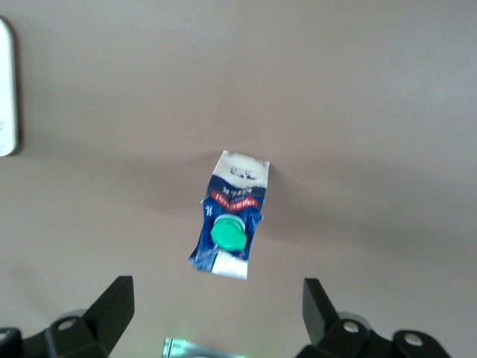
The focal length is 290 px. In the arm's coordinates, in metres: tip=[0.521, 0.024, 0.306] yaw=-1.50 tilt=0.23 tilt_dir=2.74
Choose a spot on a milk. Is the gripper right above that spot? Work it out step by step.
Milk: pixel (232, 224)
Spot straight below the gripper: (250, 164)
Gap right in the picture ≈ -0.007 m
Gap up in the picture ≈ -0.015 m
Picture right, in the arm's axes = (cos(yaw), sin(yaw)) = (cos(-1.50), sin(-1.50)) = (0.071, -0.997)
Picture up, in the arm's axes = (-sin(yaw), cos(yaw)) = (0.997, 0.071)
Move = gap right × picture right + gap up × picture up = -0.007 × (0.071, -0.997) + (-0.015) × (0.997, 0.071) = (-0.015, 0.006) m
New position = tip + move = (0.521, 0.024) + (-0.015, 0.006) = (0.506, 0.030) m
Length of the move = √((-0.015)² + 0.006²) = 0.016 m
Lined up (within 0.02 m)? 0.016 < 0.02, so yes
